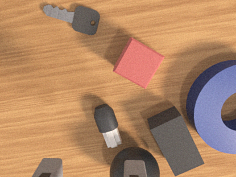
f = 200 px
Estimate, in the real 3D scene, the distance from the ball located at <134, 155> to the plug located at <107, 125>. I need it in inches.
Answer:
1.2 in.
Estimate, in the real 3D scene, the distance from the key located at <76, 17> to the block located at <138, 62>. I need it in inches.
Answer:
2.2 in.
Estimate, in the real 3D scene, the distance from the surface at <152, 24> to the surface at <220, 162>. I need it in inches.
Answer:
5.4 in.
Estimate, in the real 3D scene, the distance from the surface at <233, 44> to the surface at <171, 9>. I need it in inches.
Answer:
2.2 in.
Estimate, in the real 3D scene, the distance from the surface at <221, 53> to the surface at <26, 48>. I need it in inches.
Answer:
5.9 in.
